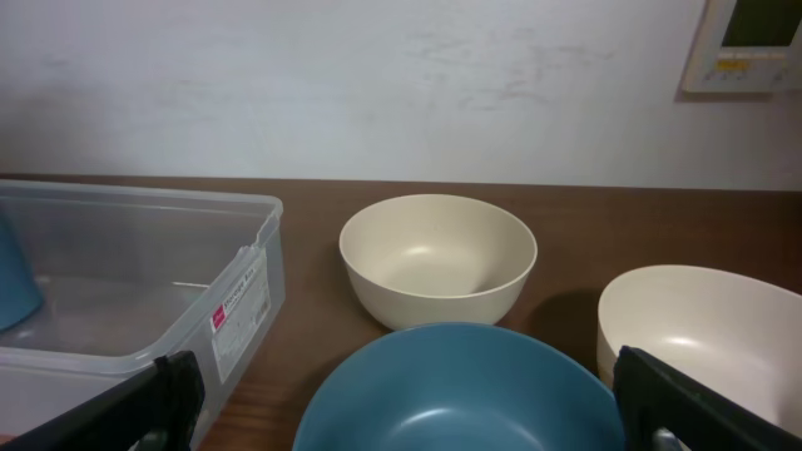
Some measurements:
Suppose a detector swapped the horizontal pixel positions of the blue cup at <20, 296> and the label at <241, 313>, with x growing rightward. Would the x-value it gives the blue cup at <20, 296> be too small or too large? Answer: too large
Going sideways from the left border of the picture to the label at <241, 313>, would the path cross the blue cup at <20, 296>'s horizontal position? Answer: yes
